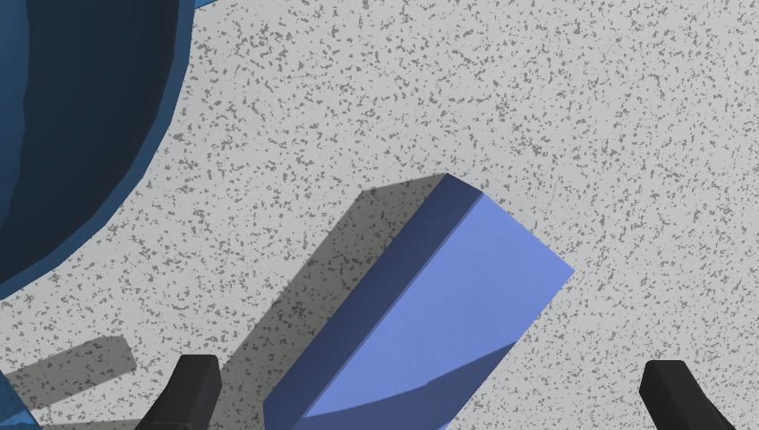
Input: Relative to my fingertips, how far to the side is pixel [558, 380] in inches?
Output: 2.0 in to the right.
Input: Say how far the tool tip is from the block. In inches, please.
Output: Roughly 0.6 in.
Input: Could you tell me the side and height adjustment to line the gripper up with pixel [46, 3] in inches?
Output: 3.8 in to the left, 3.4 in up.
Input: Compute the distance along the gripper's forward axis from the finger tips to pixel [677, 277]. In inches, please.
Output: Roughly 2.6 in.
